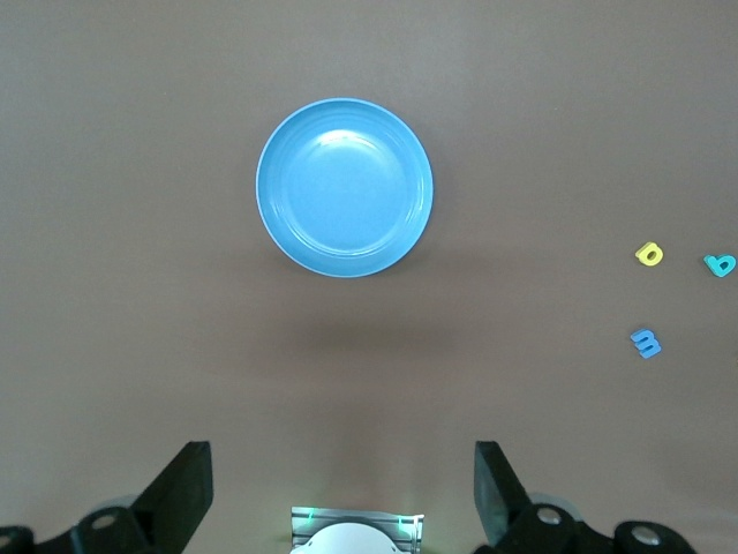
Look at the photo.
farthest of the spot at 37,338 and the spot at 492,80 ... the spot at 37,338
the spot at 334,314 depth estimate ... 563 mm
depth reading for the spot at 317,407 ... 600 mm
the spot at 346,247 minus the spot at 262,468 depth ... -100 mm
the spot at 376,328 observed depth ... 566 mm
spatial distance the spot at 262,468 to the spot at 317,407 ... 129 mm
